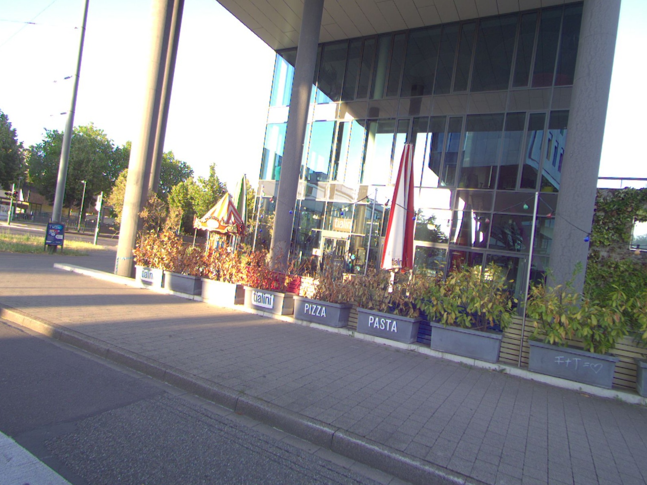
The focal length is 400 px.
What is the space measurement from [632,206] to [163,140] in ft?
59.7

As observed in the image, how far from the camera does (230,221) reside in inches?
459

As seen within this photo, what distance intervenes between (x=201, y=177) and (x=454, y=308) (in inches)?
1099

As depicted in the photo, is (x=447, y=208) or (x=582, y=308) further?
(x=447, y=208)

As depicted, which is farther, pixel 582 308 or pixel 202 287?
pixel 202 287

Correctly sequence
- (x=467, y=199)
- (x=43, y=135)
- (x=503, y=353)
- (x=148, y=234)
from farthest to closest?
(x=43, y=135), (x=467, y=199), (x=148, y=234), (x=503, y=353)

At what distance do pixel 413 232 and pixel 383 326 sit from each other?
4.64 m

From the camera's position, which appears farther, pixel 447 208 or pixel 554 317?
pixel 447 208

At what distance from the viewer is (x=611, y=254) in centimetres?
1660

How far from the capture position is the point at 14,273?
9.70 metres

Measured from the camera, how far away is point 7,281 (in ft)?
27.4

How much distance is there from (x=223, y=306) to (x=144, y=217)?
15.5 ft

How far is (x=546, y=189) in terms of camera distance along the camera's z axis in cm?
1349

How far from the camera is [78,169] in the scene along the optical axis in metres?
57.0

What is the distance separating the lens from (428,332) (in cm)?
678

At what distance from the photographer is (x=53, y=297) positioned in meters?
7.25

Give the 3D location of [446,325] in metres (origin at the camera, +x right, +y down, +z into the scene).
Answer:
(1.90, 1.24, 6.16)

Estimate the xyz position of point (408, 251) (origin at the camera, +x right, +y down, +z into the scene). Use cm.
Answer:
(223, 22, 1053)

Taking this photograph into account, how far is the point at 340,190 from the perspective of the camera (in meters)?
17.2

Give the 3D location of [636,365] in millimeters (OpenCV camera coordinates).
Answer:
(4352, 1654, 5547)

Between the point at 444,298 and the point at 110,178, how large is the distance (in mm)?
69731

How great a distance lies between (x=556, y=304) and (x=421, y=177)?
1051 centimetres

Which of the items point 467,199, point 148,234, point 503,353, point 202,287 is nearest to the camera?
point 503,353
